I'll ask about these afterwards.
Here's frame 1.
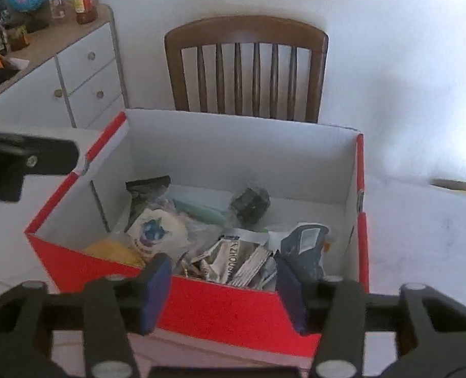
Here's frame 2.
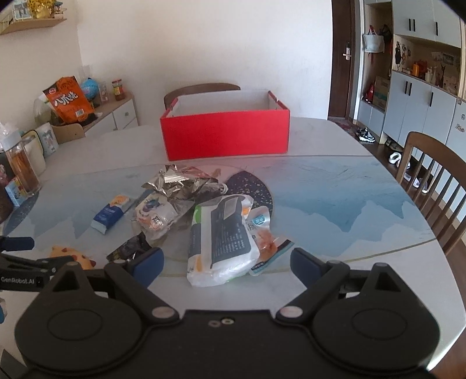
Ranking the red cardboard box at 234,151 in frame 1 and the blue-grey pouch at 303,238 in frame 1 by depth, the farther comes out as the red cardboard box.
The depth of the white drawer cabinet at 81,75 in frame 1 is 102.1 centimeters.
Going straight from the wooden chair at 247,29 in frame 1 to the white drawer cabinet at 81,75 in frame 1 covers 50.6 centimeters.
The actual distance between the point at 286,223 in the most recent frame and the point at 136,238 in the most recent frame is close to 22.1 centimeters.
